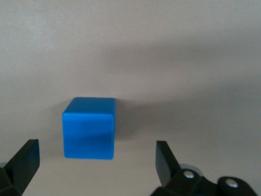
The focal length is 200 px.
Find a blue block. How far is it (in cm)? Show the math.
Location: (89, 127)
Edge pixels: (87, 159), (89, 97)
Span in pixels = √((89 - 87)² + (159 - 97)²) = 62 px
Physical span ≈ 6.4 cm
Depth = focal length · physical span / span in pixels = 200 · 6.4 / 62 = 20.6 cm
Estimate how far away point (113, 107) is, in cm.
20.5
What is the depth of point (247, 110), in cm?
22.9
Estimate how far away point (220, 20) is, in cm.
21.2
